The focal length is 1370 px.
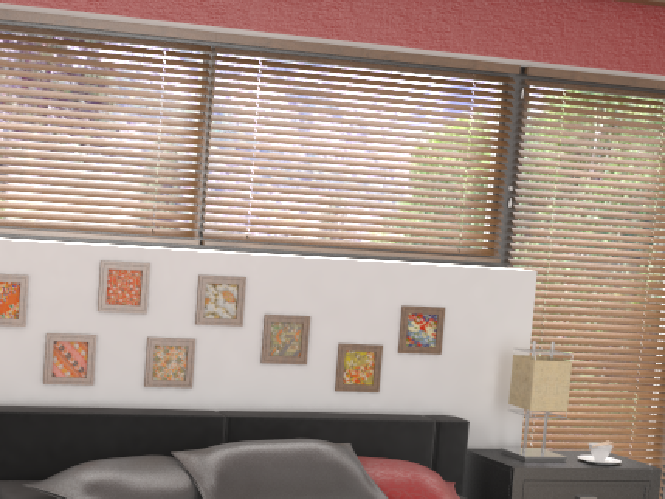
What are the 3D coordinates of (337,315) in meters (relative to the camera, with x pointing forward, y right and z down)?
(5.74, 0.02, 0.27)

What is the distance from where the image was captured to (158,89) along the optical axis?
5659 mm

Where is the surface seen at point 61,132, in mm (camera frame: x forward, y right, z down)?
(5505, -1093, -475)

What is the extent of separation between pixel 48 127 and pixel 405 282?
5.31 feet

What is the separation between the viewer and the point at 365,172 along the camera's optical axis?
6.06m

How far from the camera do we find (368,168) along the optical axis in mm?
6136

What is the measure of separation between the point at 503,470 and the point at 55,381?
186cm

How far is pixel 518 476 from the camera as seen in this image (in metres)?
5.61

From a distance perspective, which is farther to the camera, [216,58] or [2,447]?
[216,58]

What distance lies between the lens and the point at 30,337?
522cm

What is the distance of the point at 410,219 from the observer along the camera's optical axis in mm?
6231

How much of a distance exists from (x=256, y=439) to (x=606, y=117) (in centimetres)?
238

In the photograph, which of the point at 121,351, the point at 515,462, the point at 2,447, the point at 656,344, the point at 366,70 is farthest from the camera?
the point at 656,344

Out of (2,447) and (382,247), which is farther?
(382,247)

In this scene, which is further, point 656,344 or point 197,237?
point 656,344

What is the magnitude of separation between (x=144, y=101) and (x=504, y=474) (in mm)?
2118

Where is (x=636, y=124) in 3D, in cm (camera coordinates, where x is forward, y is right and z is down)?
(660, 139, -57)

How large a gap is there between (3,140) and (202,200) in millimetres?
880

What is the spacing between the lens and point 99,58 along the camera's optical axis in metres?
5.55

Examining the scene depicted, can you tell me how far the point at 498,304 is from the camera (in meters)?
6.04

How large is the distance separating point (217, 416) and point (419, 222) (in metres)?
1.41

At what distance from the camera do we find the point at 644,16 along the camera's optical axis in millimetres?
6370

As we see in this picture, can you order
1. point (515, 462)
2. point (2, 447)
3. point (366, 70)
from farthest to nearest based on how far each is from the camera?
point (366, 70) > point (515, 462) > point (2, 447)
